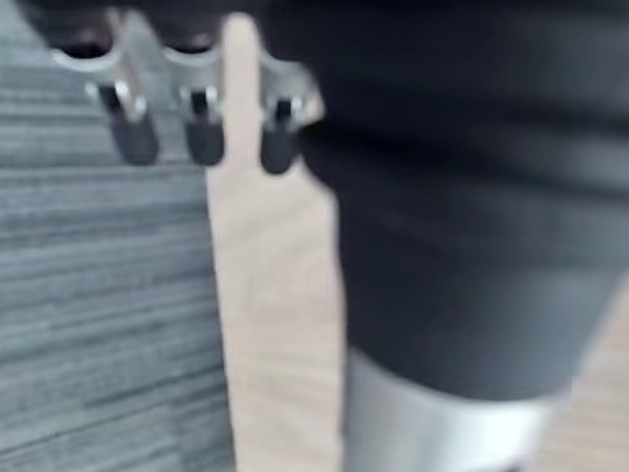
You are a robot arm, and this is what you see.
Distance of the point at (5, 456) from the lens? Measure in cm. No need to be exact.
48
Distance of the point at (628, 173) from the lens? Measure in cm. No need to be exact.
5
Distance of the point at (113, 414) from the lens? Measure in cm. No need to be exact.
55
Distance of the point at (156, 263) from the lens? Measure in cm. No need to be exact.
61
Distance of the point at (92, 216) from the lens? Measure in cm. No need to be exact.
58
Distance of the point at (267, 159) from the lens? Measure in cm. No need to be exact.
16
